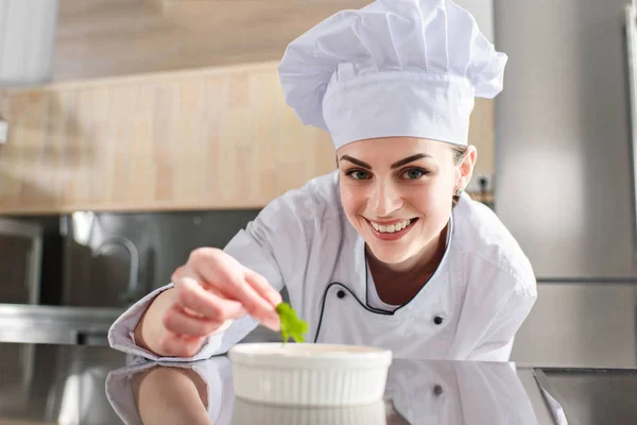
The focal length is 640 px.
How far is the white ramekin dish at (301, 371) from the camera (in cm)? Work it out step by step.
Opposite edges: (232, 375), (387, 375)
Physical size ≈ 10.9 cm
Apparent size = 387 - 232 = 155 px
Depth = focal length × physical size / apparent size = 640 × 10.9 / 155 = 45.0 cm
